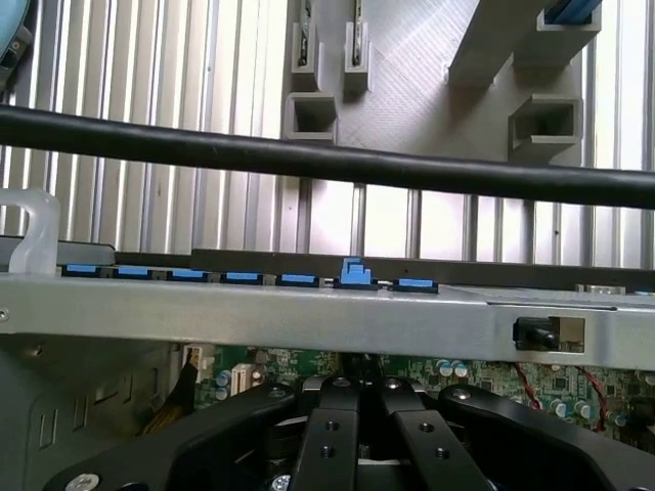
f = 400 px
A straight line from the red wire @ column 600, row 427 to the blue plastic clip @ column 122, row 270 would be 11.2 inches long.
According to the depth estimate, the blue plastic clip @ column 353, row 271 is 5.9 inches from the camera.
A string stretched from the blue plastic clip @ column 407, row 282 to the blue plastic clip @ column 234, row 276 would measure 2.4 inches.
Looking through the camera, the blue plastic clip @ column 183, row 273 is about 5.7 inches away.
